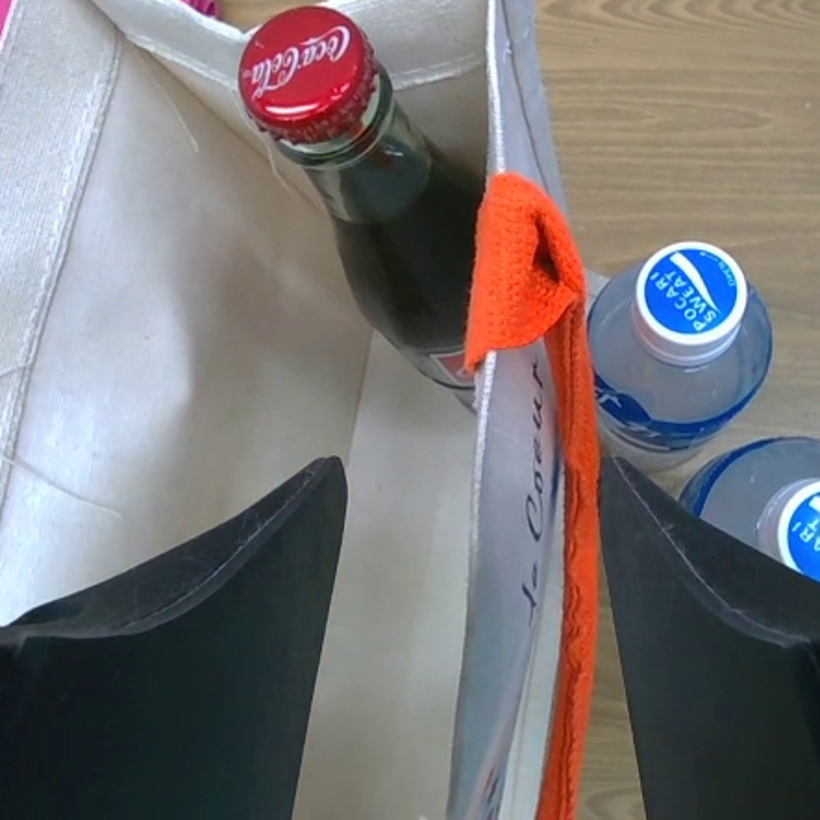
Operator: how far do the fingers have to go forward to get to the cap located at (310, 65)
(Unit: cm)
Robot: around 5.5 centimetres
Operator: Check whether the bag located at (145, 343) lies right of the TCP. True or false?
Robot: false
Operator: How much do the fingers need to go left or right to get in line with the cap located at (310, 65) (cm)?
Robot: left 3.0 centimetres
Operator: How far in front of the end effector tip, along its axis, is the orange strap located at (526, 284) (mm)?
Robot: around 28 millimetres
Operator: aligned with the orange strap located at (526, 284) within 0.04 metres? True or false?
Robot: true
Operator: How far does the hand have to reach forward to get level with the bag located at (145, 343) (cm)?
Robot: around 7.8 centimetres
